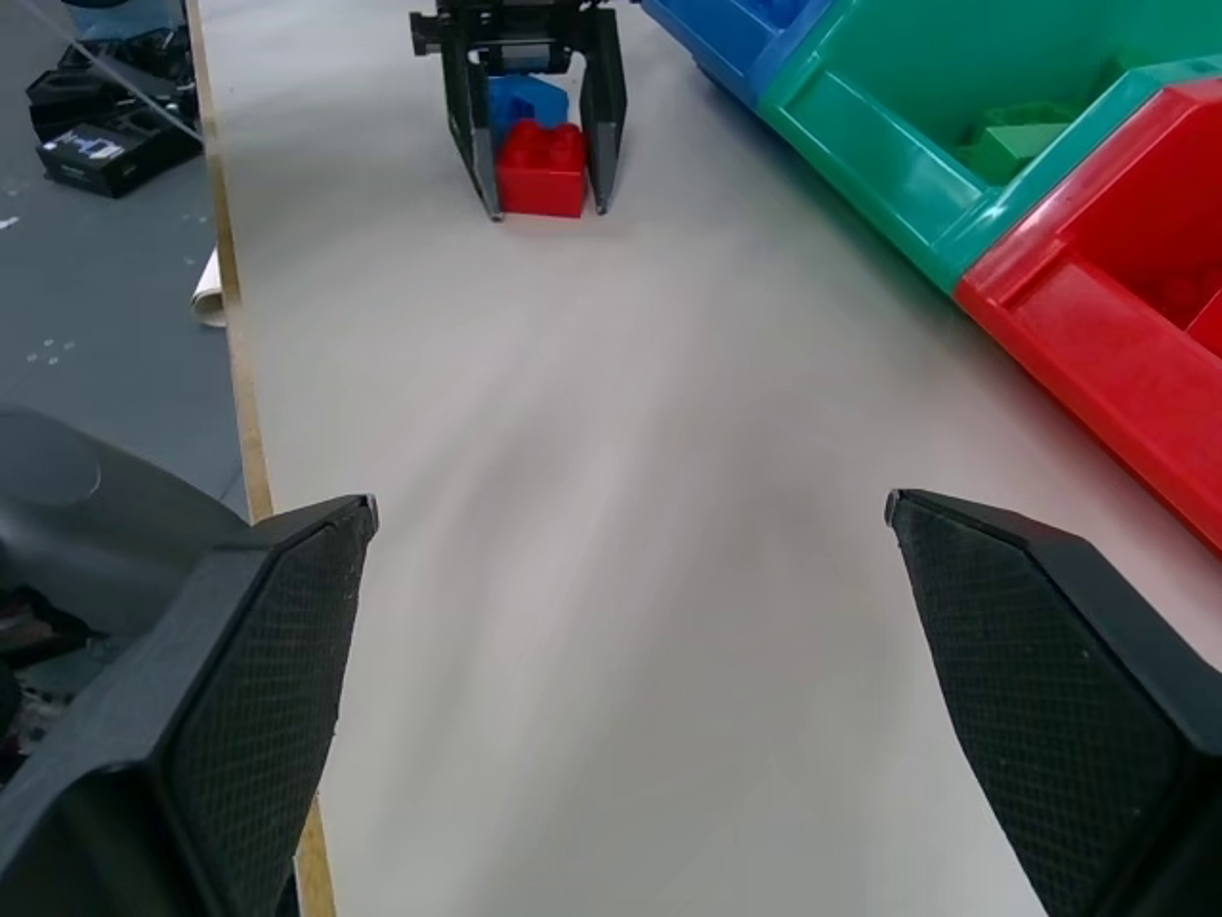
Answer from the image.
| the red block at (541, 163) width (real) | 3.1 centimetres |
| 3D distance between the blue block at (739, 39) and the green block at (863, 67) | 5.2 centimetres |
| estimated depth of the blue block at (739, 39) | 29.7 centimetres |
